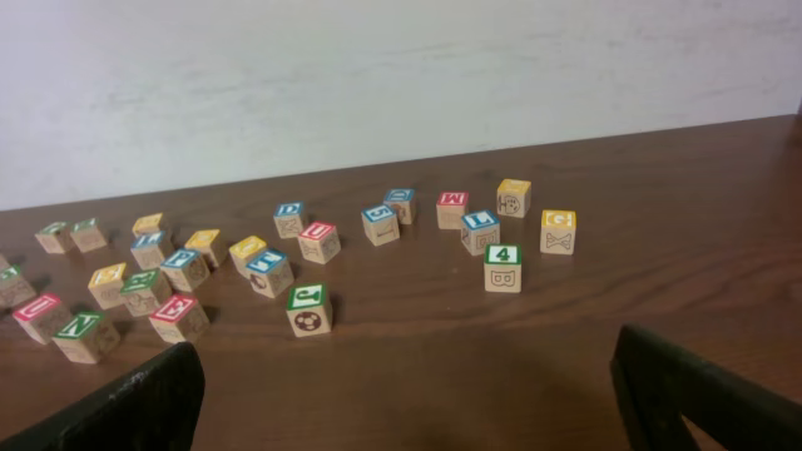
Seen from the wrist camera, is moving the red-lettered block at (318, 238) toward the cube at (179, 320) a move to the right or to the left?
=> left
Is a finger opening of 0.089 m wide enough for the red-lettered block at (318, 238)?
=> yes
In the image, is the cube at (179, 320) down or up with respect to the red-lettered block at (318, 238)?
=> down
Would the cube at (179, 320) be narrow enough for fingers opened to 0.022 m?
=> no
